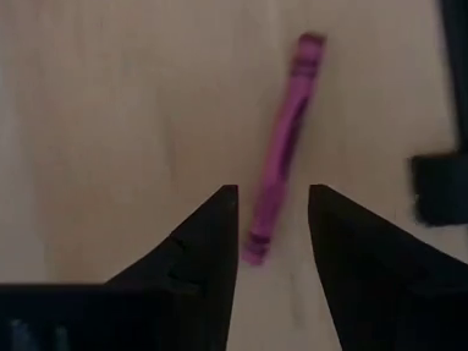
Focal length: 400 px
If I wanted my jaws lined up with the magenta crayon, how far would I slide sideways? Report lengths in mm. Tell me briefly.
Approximately 4 millimeters right.
Find the depth of the magenta crayon. Report lengths in mm. Answer in a sentence.
It's 139 millimeters away.
